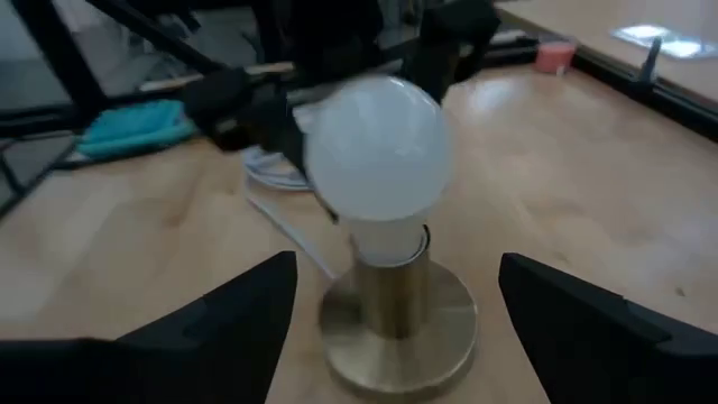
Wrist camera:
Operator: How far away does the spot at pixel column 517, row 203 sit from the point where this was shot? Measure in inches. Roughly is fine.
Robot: 12 inches
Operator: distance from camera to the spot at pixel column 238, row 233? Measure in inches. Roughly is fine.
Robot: 12 inches
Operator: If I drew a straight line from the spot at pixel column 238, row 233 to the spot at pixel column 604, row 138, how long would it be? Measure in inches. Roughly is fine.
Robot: 15 inches
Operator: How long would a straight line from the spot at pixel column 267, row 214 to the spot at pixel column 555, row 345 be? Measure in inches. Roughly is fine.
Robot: 11 inches
